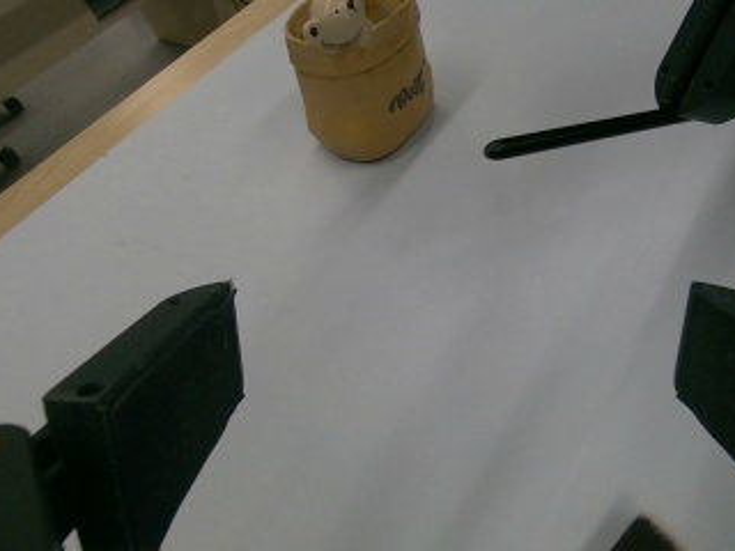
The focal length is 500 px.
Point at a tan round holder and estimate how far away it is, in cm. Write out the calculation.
Pixel: (361, 81)
Opposite edges: (300, 89), (428, 63)
Span in pixels = √((428 - 300)² + (89 - 63)²) = 131 px
Actual span ≈ 7.7 cm
Depth = focal length × actual span / span in pixels = 500 × 7.7 / 131 = 29.4 cm
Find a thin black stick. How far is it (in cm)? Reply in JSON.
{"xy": [575, 132], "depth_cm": 14.7}
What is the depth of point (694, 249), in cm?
23.2
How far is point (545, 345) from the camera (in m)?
0.220
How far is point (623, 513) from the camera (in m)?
0.177
